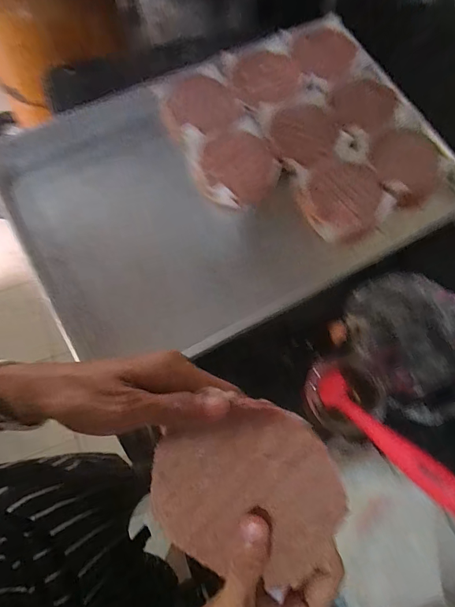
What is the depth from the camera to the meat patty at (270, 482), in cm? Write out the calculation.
Edges: (150, 495), (346, 496)
Real size parallel to the image plane ~ 11.5 cm
Apparent size = sqrt((346 - 150)**2 + (496 - 495)**2) = 196 px
Focal length ~ 380 px
Depth = focal length * real size / apparent size = 380 * 11.5 / 196 = 22.3 cm
